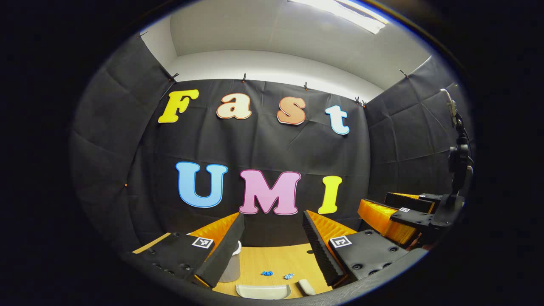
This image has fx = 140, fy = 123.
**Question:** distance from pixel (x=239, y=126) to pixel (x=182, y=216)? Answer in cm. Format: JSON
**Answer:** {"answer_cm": 74.5}

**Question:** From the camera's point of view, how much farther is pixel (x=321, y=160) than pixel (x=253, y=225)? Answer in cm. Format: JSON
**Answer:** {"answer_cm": 17.5}

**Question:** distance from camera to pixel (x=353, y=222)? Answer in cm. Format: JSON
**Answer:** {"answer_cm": 77.2}

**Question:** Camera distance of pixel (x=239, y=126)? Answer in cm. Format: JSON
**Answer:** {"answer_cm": 82.1}

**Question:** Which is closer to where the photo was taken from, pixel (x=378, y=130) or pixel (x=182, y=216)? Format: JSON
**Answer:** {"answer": "pixel (x=182, y=216)"}

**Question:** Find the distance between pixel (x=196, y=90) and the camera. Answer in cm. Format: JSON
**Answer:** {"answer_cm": 84.5}

